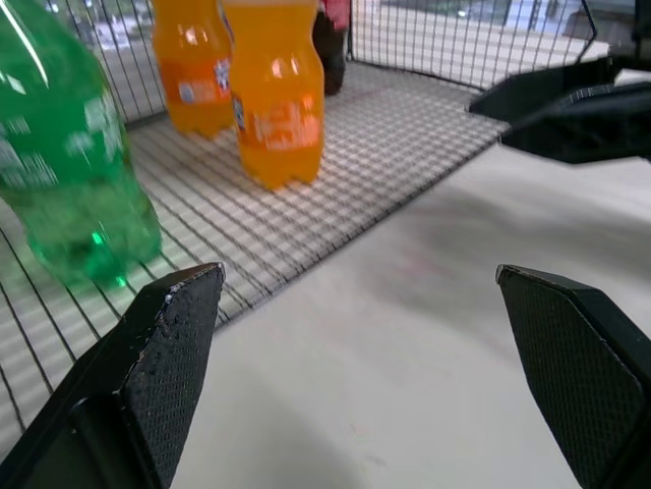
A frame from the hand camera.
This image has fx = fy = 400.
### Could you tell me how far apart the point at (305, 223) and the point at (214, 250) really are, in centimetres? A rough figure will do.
The 3D distance between the point at (305, 223) and the point at (214, 250) comes to 6 cm.

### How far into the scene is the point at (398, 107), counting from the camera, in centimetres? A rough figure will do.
The point at (398, 107) lies at roughly 39 cm from the camera.

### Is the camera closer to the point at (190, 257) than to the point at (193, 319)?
No

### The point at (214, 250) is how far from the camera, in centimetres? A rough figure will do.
The scene depth at the point at (214, 250) is 24 cm.

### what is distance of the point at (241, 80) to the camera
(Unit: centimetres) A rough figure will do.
The point at (241, 80) sits 24 cm from the camera.

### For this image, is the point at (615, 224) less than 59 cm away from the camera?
Yes

